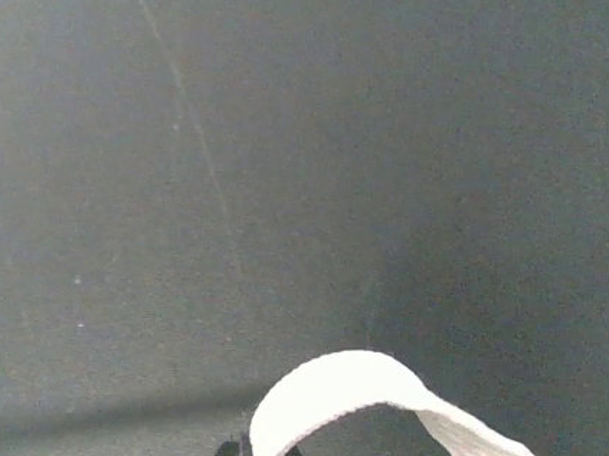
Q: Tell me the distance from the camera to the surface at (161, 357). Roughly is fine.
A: ~5 in
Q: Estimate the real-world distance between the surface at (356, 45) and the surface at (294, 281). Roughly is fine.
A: ~2 in
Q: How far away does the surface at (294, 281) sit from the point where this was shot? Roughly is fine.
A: ~5 in
